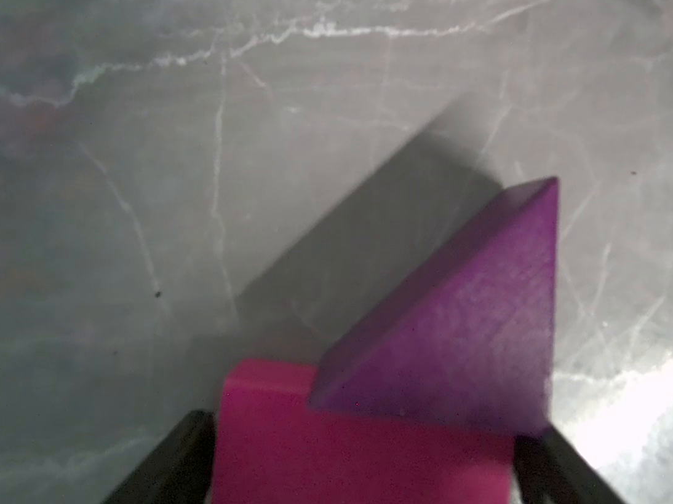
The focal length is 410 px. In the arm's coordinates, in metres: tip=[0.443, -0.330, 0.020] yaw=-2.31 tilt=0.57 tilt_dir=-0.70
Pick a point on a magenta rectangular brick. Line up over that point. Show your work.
Magenta rectangular brick: at (355, 483)
Where the gripper would land: (373, 430)
Offset right in the image ≈ -0.003 m
Offset up in the image ≈ -0.004 m
Image right, in the arm's axes = (cos(yaw), sin(yaw)) = (cos(-2.31), sin(-2.31)) = (-0.674, -0.739)
Image up, in the arm's axes = (-sin(yaw), cos(yaw)) = (0.739, -0.674)
Move = offset right × image right + offset up × image up = -0.003 × (-0.674, -0.739) + (-0.004) × (0.739, -0.674) = (-0.001, 0.005) m
Goal = tip + move = (0.443, -0.330) + (-0.001, 0.005) = (0.442, -0.325) m
Length of the move = √((-0.001)² + 0.005²) = 0.005 m
Already lined up (within 0.02 m)? 0.005 < 0.02, so yes
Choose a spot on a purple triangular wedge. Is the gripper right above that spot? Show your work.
Purple triangular wedge: at (452, 336)
Where the gripper would land: (373, 430)
Offset right in the image ≈ 0.016 m
Offset up in the image ≈ 0.024 m
Image right, in the arm's axes = (cos(yaw), sin(yaw)) = (cos(-2.31), sin(-2.31)) = (-0.674, -0.739)
Image up, in the arm's axes = (-sin(yaw), cos(yaw)) = (0.739, -0.674)
Move = offset right × image right + offset up × image up = 0.016 × (-0.674, -0.739) + 0.024 × (0.739, -0.674) = (0.007, -0.028) m
Goal = tip + move = (0.443, -0.330) + (0.007, -0.028) = (0.450, -0.358) m
Length of the move = √(0.007² + (-0.028)²) = 0.029 m
Lined up (within 0.02 m)? 0.029 ≥ 0.02, so no
